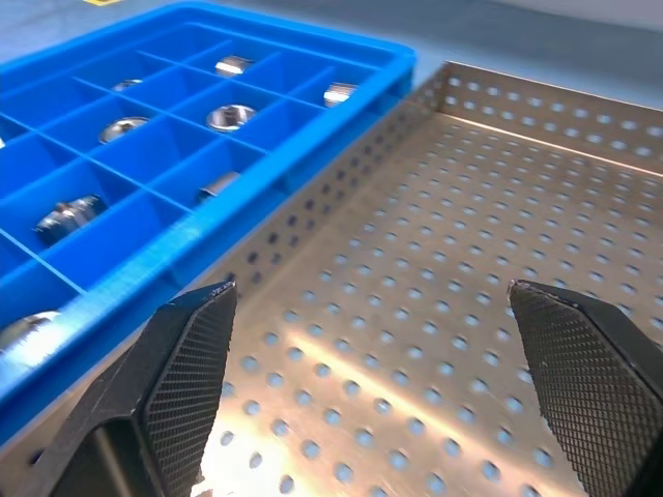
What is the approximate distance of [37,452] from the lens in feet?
0.43

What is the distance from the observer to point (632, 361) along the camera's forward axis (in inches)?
2.49

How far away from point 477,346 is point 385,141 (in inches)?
5.90

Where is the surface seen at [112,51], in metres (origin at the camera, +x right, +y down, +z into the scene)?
(-0.173, -0.160, 0.326)

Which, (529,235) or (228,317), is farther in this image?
(529,235)

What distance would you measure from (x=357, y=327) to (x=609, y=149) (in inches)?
8.82

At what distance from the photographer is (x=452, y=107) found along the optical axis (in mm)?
323

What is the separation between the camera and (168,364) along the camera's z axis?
0.06 metres

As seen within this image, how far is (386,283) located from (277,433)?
0.311ft

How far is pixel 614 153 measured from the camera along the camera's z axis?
0.28 m

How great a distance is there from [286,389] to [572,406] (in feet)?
0.42

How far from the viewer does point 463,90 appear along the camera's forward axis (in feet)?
1.02

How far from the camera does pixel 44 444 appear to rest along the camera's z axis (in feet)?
0.43

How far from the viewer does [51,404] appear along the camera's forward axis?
0.13 m

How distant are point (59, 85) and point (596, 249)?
1.239ft

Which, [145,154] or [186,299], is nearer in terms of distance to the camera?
[186,299]

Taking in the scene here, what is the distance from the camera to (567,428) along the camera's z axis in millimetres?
79

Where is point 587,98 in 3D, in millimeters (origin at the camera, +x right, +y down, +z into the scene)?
(174, -100, 270)

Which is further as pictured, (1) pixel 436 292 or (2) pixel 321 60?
(2) pixel 321 60

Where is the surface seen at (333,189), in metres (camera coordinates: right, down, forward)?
(0.004, -0.035, 0.242)

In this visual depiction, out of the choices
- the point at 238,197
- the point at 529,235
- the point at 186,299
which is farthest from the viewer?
the point at 529,235

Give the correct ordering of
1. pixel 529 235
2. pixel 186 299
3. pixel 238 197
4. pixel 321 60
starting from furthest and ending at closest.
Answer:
pixel 321 60 > pixel 529 235 > pixel 238 197 > pixel 186 299

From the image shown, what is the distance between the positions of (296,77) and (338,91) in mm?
49
